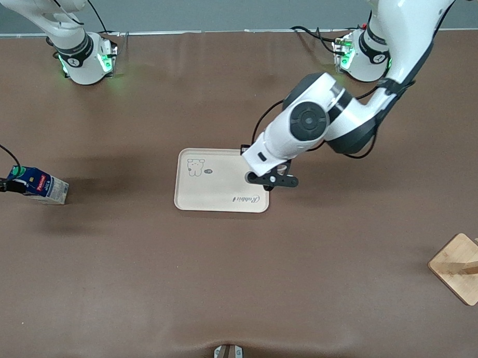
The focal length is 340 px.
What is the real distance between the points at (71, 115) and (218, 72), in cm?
56.1
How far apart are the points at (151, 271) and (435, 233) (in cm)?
88.8
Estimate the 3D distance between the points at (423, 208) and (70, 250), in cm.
112.3
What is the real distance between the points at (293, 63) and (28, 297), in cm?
120.2
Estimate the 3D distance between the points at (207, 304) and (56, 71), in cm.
102.1
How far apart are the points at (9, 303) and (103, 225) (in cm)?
34.5
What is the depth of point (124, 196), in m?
1.13
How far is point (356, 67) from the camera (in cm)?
123.2
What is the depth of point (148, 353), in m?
0.96
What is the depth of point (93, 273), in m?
1.04
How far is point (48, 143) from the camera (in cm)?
120.5
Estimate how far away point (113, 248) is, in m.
1.07
